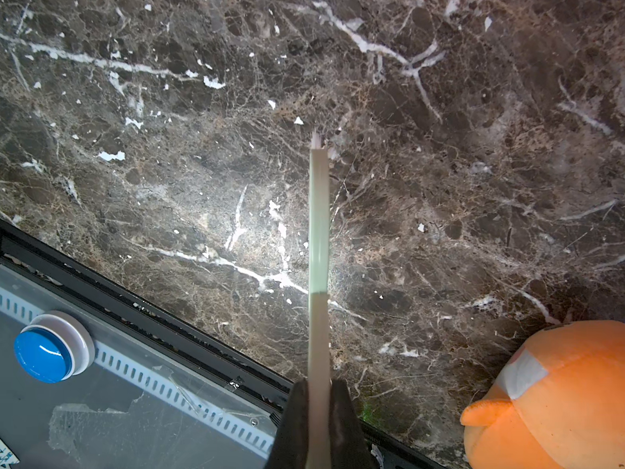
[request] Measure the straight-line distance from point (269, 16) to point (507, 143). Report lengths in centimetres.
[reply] 22.7 centimetres
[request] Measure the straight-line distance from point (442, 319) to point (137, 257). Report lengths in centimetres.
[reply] 34.8 centimetres
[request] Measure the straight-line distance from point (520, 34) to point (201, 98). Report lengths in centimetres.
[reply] 27.2 centimetres
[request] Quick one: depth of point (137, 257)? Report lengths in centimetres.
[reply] 31.7 centimetres
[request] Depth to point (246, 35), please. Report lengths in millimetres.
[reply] 241 millimetres
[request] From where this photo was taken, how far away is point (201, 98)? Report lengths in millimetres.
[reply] 260 millimetres
